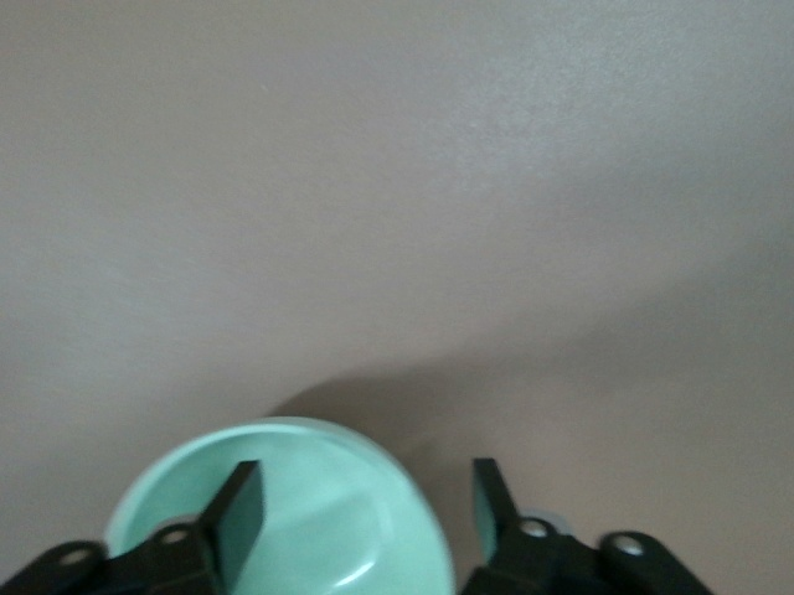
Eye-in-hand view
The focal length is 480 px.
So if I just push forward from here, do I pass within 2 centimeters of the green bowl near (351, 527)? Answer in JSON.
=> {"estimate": false}
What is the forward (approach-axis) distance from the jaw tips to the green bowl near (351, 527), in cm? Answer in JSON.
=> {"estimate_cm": 4}
